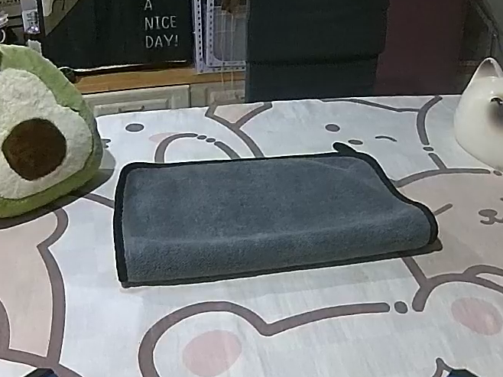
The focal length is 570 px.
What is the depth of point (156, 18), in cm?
212.1
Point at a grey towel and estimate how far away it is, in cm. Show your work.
Pixel: (265, 216)
Edges: (113, 228), (409, 199)
Size in the image = sqrt((409 - 113)**2 + (228 - 199)**2) = 297 px
Real size ~ 29.7 cm
Depth = focal length * real size / size in the image = 570 * 29.7 / 297 = 57.0 cm
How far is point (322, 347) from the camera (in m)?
0.436
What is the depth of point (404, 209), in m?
0.537
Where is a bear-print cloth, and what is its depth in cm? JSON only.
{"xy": [222, 363], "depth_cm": 42.1}
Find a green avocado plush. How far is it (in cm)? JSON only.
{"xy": [8, 135], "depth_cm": 52.6}
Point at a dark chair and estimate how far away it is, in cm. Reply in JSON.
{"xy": [319, 32], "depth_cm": 135.9}
